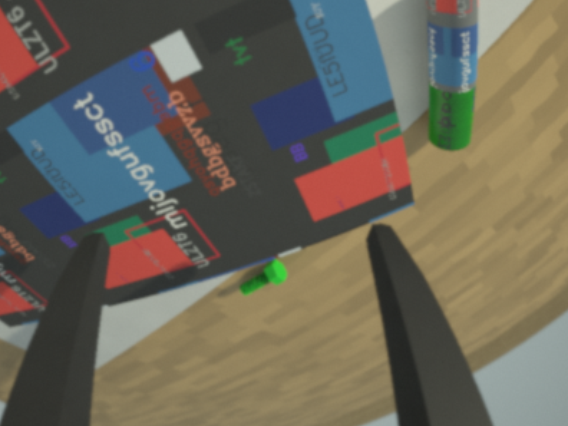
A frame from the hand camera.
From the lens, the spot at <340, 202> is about 149 mm away.
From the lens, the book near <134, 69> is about 99 mm away.
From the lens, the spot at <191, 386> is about 353 mm away.
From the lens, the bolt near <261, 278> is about 222 mm away.
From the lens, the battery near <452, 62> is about 131 mm away.
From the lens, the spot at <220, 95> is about 109 mm away.
